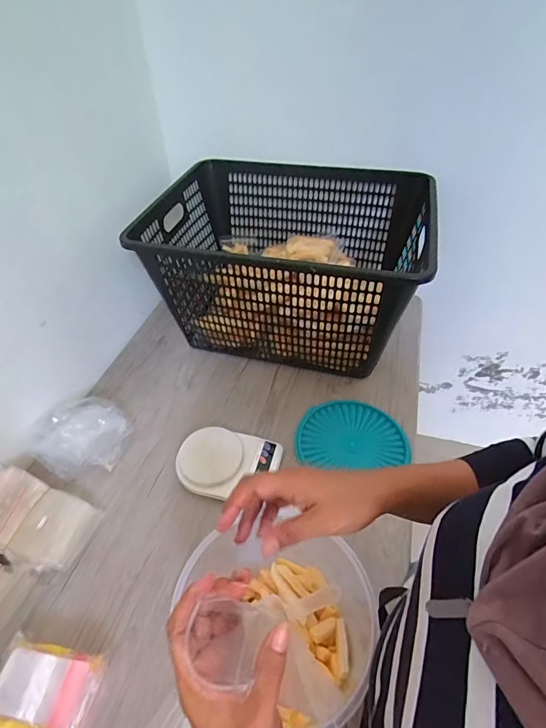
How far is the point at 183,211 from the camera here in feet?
2.951

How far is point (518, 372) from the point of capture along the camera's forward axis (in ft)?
3.878

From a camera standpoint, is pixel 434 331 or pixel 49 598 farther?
pixel 434 331

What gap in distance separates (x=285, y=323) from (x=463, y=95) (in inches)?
17.47

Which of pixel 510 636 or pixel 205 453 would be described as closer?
pixel 510 636

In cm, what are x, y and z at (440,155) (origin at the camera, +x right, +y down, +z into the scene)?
(32.9, -41.2, 77.9)

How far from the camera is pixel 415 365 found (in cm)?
88.6

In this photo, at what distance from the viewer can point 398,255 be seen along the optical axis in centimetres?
98.0

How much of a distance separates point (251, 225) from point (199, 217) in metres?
0.140

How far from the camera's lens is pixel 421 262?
2.424 feet

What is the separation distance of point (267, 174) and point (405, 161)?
0.307m

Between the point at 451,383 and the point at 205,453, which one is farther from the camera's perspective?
the point at 451,383

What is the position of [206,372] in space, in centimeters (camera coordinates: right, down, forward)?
(-14.8, 1.9, 87.4)

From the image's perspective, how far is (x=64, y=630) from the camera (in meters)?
0.568

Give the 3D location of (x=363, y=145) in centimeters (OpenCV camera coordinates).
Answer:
(18.1, -44.2, 79.4)

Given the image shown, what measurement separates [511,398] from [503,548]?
1180mm

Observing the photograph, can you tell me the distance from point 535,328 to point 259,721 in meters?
1.118

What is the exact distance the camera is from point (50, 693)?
1.589ft

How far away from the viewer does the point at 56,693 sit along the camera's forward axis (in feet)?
1.589

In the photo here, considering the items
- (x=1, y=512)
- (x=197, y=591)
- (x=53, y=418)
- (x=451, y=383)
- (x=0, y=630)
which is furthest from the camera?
(x=451, y=383)

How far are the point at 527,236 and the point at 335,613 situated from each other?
2.694 ft

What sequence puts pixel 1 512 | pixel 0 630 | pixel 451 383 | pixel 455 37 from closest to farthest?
pixel 455 37 → pixel 0 630 → pixel 1 512 → pixel 451 383

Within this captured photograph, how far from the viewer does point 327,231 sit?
98.6 centimetres
